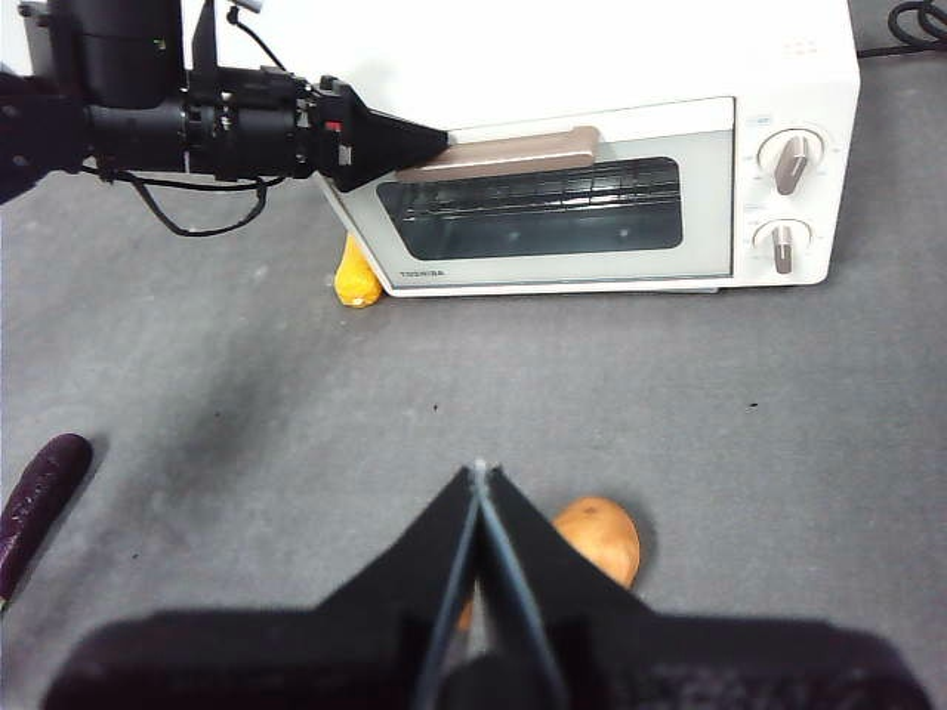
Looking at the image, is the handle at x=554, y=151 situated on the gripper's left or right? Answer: Right
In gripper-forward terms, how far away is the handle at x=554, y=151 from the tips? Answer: 31.3 cm
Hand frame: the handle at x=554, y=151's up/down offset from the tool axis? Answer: 3.9 cm up
